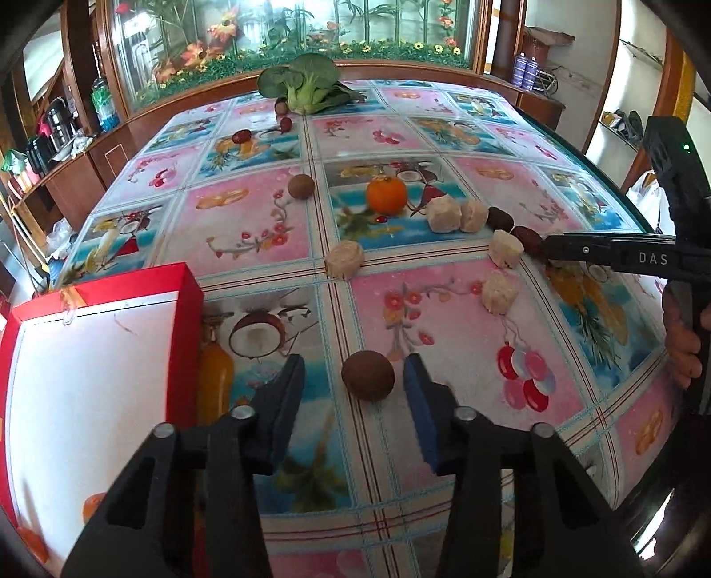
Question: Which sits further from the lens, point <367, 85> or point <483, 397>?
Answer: Point <367, 85>

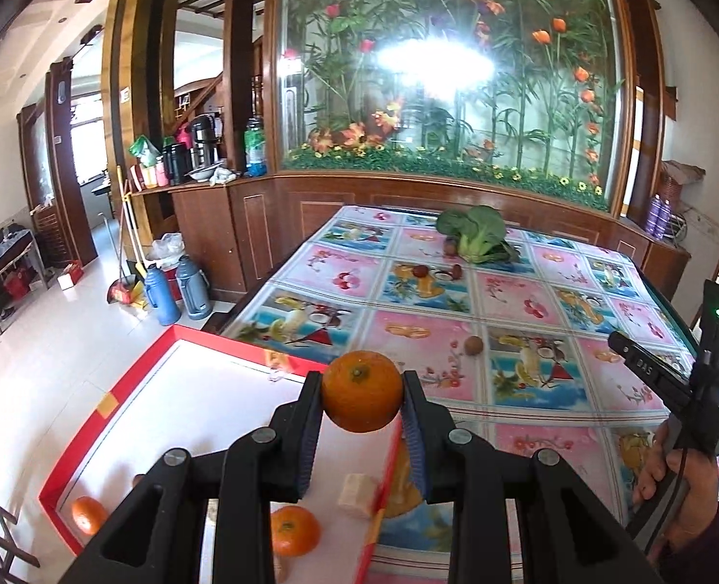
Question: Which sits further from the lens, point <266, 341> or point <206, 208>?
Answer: Point <206, 208>

